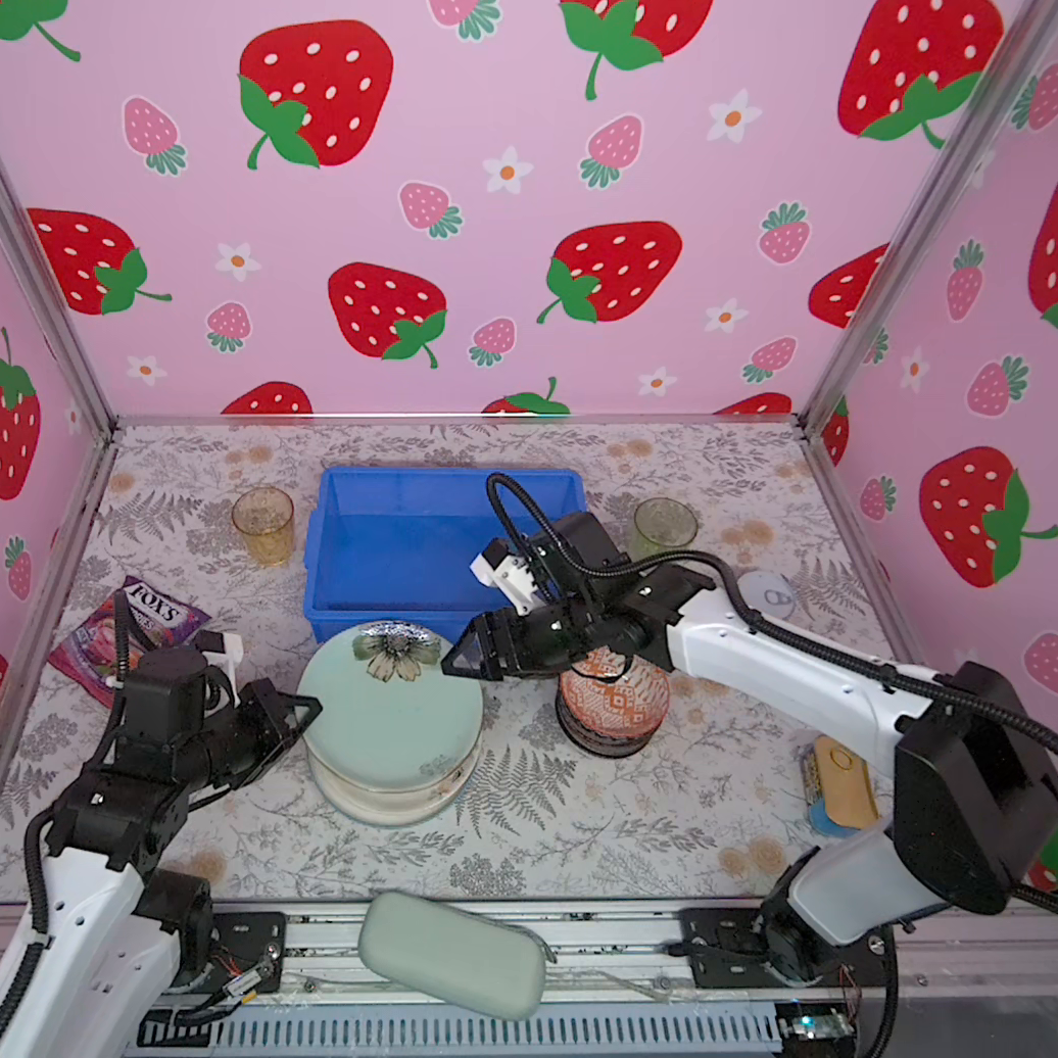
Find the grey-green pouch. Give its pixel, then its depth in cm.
(477, 959), 73.0 cm
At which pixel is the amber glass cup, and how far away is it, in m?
(266, 529), 0.977 m
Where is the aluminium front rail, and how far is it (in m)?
(596, 955), 0.770 m
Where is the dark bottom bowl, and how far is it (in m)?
(595, 743), 0.815 m
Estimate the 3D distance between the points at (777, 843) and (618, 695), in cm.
23.4
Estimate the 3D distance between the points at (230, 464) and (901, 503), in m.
1.002
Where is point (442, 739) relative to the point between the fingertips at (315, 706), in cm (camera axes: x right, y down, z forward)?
13.4, 2.9, -2.1
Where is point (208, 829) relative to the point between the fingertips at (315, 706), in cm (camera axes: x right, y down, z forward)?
-12.7, 15.4, 5.1
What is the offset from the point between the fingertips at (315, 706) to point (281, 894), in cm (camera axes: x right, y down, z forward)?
-3.7, 20.3, 0.9
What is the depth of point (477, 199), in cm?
98.8
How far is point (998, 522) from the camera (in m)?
0.876
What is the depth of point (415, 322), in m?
1.141
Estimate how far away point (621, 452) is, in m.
1.199
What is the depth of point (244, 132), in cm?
91.8
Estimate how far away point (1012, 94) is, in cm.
85.1
